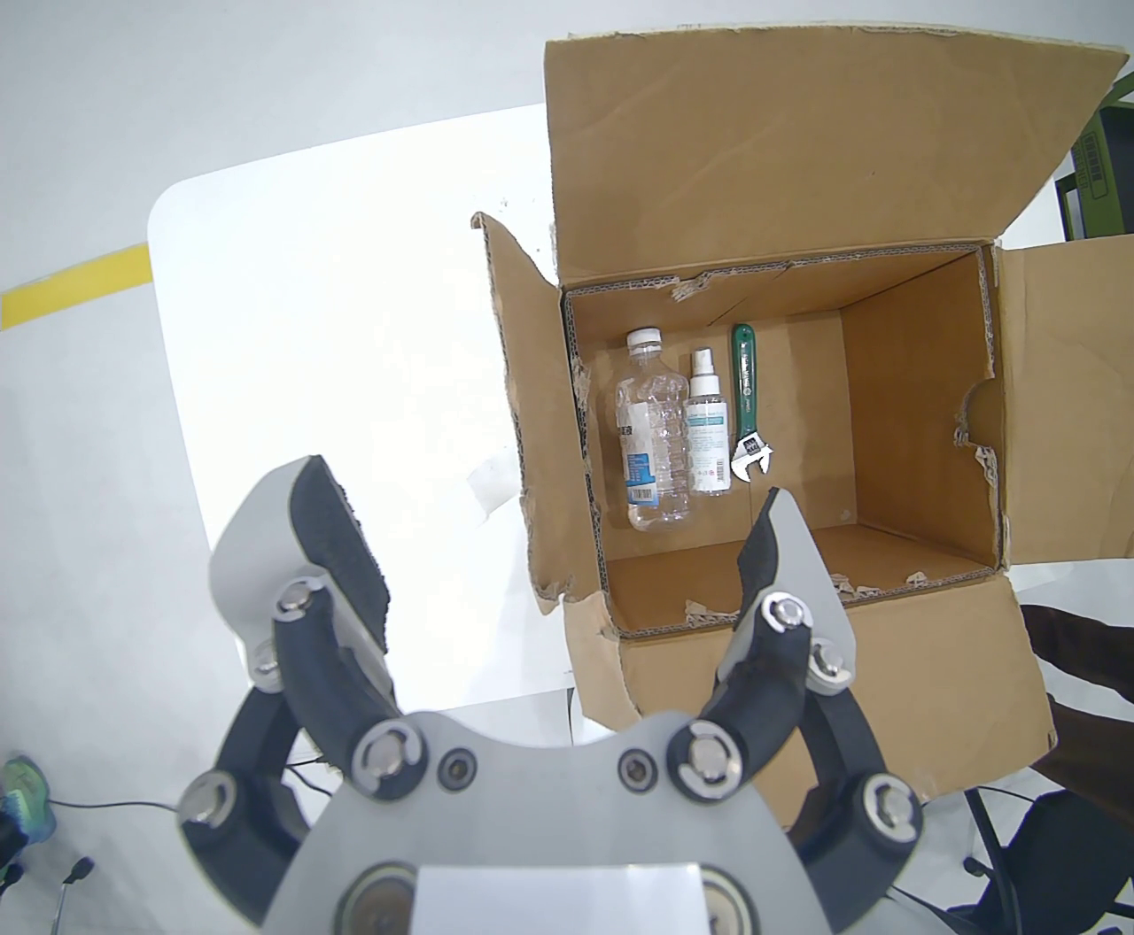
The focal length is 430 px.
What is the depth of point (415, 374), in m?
0.42
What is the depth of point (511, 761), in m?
0.06
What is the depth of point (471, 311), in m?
0.42
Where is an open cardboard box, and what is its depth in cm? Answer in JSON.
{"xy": [920, 150], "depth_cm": 19.8}
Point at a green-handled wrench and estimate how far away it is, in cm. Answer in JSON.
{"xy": [748, 398], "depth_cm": 42.6}
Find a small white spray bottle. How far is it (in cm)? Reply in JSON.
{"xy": [706, 432], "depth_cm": 40.6}
